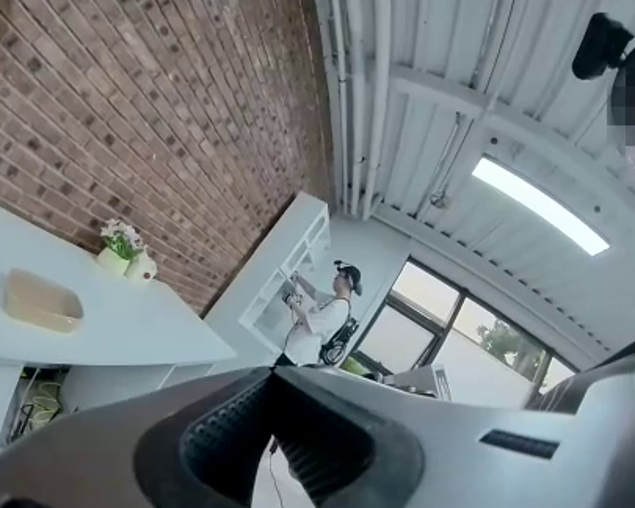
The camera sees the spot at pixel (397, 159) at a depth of 2.20 m.
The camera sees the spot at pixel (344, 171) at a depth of 2.25 m.
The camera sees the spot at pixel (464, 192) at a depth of 2.06 m.
